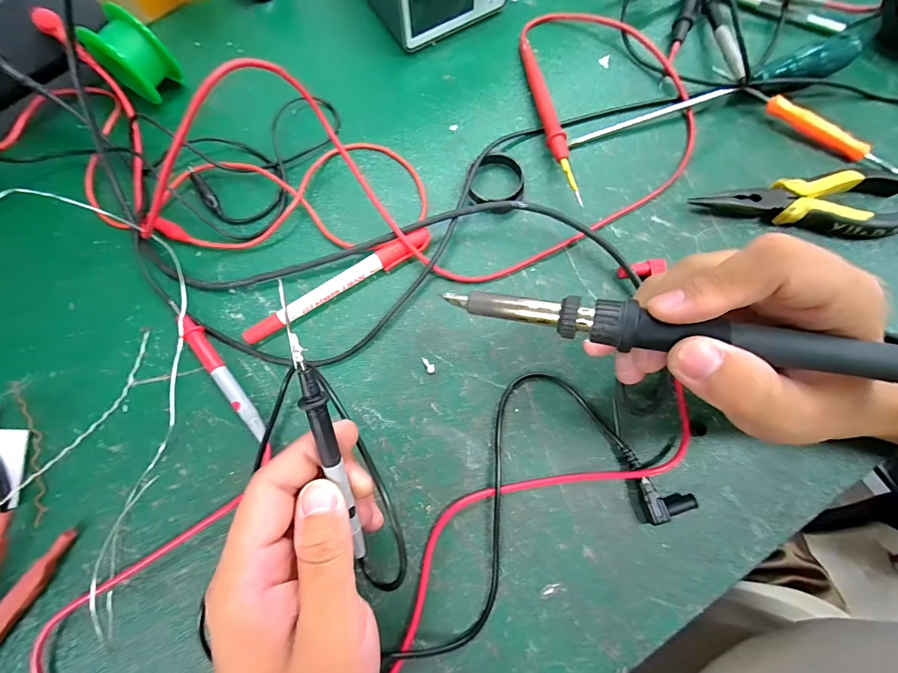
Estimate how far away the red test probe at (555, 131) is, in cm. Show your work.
Opposite edges: (524, 36), (581, 206)
Physical size across the line of sight ≈ 13.6 cm
Apparent size = √((581 - 524)² + (206 - 36)²) = 179 px
Focal length ≈ 390 px
Depth = focal length · physical size / apparent size = 390 · 13.6 / 179 = 29.6 cm
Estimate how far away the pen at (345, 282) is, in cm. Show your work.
Opposite edges: (242, 338), (429, 234)
Physical size across the line of sight ≈ 14.4 cm
Apparent size = √((429 - 242)² + (338 - 234)²) = 214 px
Depth = focal length · physical size / apparent size = 390 · 14.4 / 214 = 26.2 cm
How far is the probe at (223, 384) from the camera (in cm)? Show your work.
Opposite edges: (183, 318), (262, 438)
Physical size across the line of sight ≈ 9.1 cm
Apparent size = √((262 - 183)² + (438 - 318)²) = 144 px
Depth = focal length · physical size / apparent size = 390 · 9.1 / 144 = 24.6 cm
